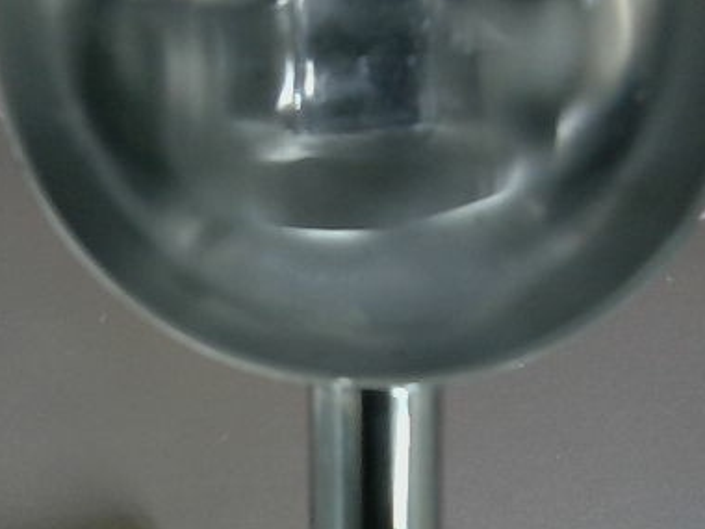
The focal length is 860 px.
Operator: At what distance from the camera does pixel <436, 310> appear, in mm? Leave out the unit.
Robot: 123
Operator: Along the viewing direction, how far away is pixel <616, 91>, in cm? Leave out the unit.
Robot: 13.3
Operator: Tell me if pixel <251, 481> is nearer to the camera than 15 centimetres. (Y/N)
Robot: N.
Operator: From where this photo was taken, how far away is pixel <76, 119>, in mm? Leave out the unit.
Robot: 123
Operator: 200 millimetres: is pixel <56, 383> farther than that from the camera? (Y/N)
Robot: Y.
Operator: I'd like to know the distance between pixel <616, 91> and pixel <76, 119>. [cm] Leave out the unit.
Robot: 8.0
